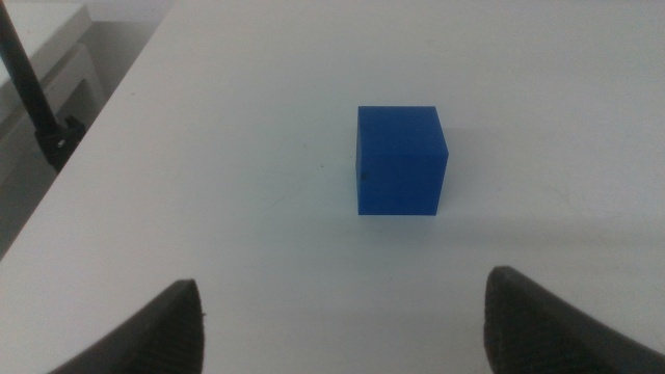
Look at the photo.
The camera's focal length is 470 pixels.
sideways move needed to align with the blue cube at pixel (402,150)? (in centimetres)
3.4 centimetres right

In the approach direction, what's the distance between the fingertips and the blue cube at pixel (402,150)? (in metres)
approximately 0.146 metres

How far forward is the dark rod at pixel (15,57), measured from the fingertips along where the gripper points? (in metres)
approximately 0.322 metres

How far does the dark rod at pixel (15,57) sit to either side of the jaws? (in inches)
10.9 inches left

